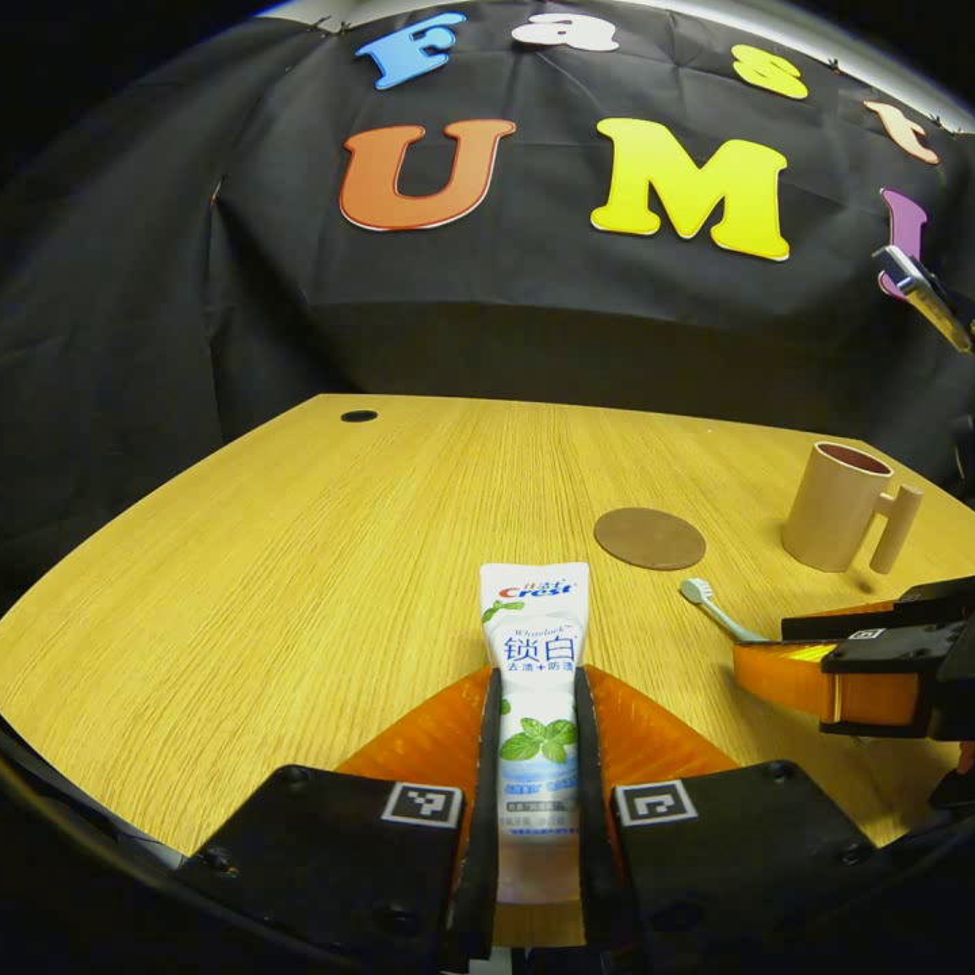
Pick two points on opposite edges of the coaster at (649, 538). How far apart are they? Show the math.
Real size ≈ 9.4 cm
Edges: (595, 525), (704, 552)
Size in the image = √((704 - 595)² + (552 - 525)²) = 112 px
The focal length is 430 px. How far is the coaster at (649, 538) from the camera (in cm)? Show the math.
Distance from the camera = focal length × real size / size in the image = 430 × 9.4 / 112 = 36.1 cm
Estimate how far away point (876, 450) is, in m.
0.682
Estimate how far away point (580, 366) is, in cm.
66.3
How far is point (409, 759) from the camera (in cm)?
8.6
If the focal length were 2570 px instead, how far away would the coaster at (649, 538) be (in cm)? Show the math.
Distance from the camera = focal length × real size / size in the image = 2570 × 9.4 / 112 = 215.7 cm
